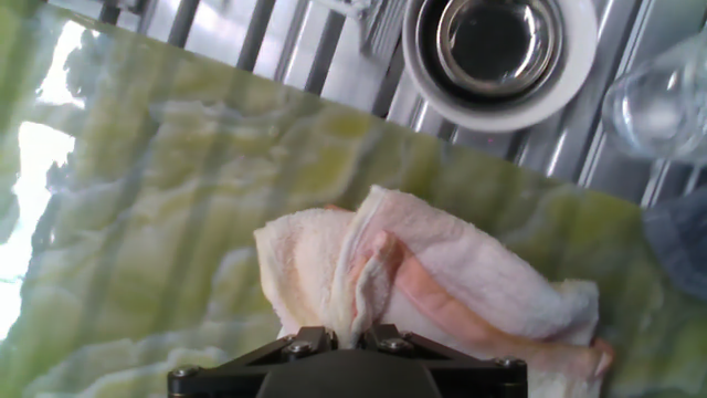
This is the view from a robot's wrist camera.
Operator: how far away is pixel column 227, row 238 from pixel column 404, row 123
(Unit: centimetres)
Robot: about 12.1 cm
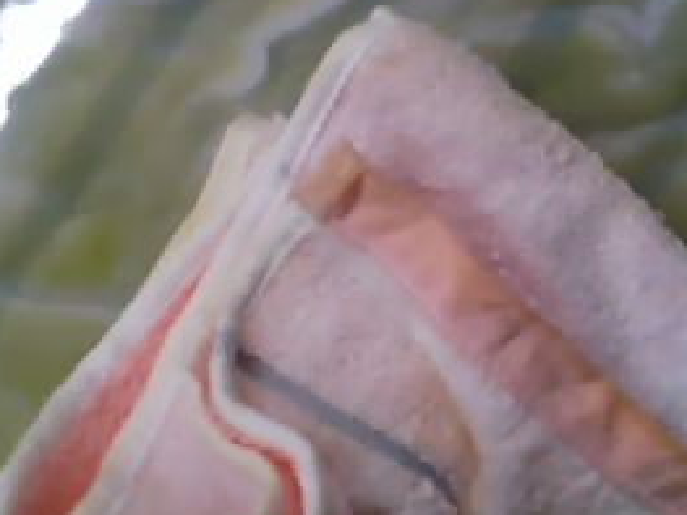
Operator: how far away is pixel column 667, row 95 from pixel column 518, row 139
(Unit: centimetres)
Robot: about 8.2 cm
